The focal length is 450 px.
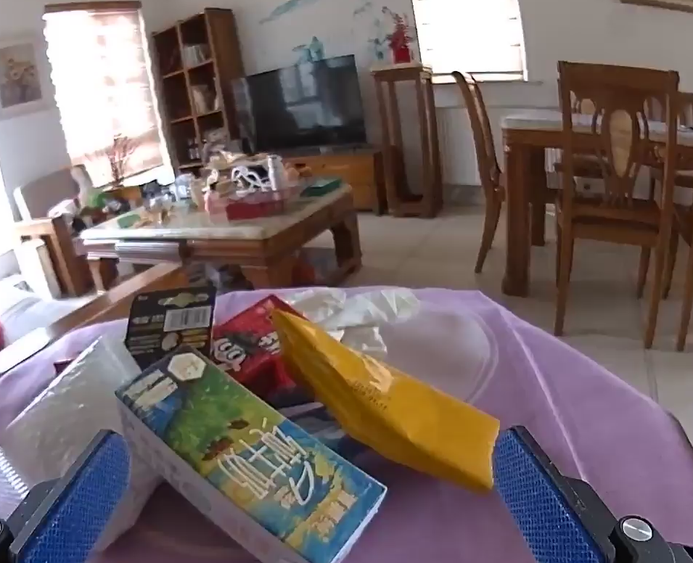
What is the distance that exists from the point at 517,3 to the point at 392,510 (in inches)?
145.40

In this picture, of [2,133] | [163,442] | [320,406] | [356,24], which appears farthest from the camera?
[356,24]

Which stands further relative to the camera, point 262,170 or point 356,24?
point 356,24

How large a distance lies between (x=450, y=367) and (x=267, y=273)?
1.557 metres

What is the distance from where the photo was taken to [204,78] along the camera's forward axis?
392.3 cm

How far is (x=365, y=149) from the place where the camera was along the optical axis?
3.426 meters

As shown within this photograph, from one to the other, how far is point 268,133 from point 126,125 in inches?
55.43

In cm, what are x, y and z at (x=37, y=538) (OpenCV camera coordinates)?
(-5.1, 4.3, 5.3)

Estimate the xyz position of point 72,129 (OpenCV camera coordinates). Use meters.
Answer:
(-2.344, -1.384, 3.245)

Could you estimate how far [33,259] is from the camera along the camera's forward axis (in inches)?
103.86

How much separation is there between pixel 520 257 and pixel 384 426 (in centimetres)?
191.6

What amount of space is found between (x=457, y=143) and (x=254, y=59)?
82.61 inches

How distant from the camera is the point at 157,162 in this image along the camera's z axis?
13.564 feet

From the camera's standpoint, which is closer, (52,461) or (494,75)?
(52,461)

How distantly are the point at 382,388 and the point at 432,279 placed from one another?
2088 mm

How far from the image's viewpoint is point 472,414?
0.747ft

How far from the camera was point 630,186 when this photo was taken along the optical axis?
136.1 cm

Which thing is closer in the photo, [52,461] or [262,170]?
[52,461]

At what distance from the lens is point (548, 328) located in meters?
1.723

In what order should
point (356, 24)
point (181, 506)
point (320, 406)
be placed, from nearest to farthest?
point (181, 506)
point (320, 406)
point (356, 24)

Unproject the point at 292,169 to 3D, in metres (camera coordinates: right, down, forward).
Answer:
(-0.269, -0.580, 2.265)

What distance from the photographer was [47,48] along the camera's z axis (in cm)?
289.4

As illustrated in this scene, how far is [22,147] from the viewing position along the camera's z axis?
283.6 cm
